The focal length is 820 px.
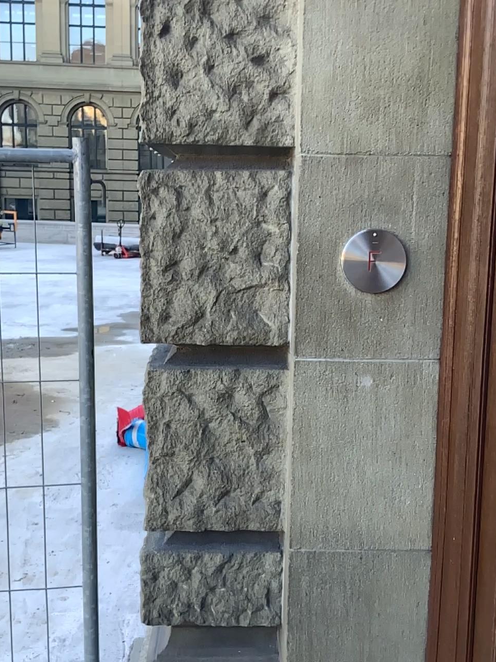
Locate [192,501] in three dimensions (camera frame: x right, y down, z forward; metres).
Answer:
(-0.15, 0.45, 2.20)

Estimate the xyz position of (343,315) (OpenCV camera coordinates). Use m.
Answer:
(0.24, -0.04, 2.06)

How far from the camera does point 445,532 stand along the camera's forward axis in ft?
6.86

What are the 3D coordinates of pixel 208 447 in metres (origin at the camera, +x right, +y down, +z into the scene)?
(-0.11, 0.31, 2.17)

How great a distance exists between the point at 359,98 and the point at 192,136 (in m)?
0.42

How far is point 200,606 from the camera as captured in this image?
2261 millimetres

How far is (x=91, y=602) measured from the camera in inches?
94.9

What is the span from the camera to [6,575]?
113 inches

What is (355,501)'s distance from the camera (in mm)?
2131

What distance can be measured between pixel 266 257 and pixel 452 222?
0.47 m

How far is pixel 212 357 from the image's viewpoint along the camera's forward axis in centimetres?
218

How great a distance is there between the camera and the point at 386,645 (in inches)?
86.6

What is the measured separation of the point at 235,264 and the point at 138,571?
2.93ft

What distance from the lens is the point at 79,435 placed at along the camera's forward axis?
7.52 feet

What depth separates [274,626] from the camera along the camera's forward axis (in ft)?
7.53

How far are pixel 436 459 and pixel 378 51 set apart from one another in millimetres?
1021

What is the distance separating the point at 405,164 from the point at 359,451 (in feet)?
2.40

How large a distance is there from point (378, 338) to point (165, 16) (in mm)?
954
